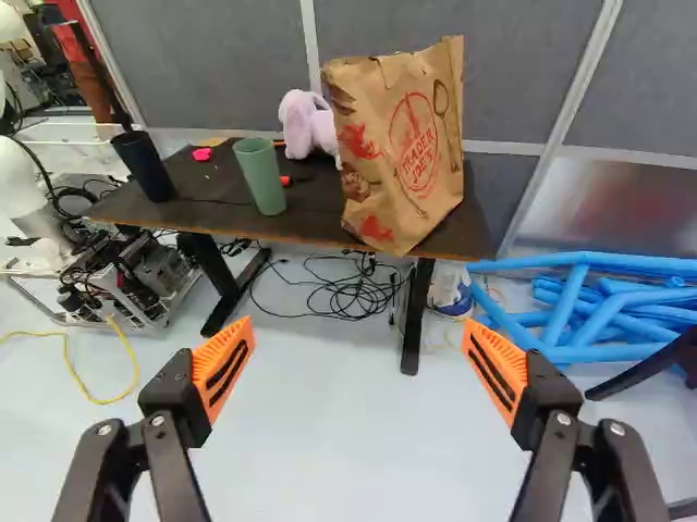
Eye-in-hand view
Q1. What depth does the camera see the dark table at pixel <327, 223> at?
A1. The dark table at pixel <327, 223> sits 0.635m from the camera.

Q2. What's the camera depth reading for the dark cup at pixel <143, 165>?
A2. Measured from the camera, the dark cup at pixel <143, 165> is 0.657m away.

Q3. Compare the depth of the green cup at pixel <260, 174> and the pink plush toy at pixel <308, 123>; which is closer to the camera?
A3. In the depth comparison of the green cup at pixel <260, 174> and the pink plush toy at pixel <308, 123>, the closer one is the green cup.

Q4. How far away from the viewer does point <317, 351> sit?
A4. The depth of point <317, 351> is 1.083m.

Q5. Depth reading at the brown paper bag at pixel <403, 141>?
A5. The estimated depth of the brown paper bag at pixel <403, 141> from the camera is 0.499m.

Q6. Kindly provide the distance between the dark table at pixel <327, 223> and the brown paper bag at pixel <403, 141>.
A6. The direct distance between the dark table at pixel <327, 223> and the brown paper bag at pixel <403, 141> works out to 0.250m.

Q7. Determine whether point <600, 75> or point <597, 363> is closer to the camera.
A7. Out of point <600, 75> and point <597, 363>, closest to the camera is point <600, 75>.

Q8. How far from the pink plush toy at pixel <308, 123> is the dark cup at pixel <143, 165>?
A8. The Euclidean distance from the dark cup at pixel <143, 165> to the pink plush toy at pixel <308, 123> measures 0.475m.

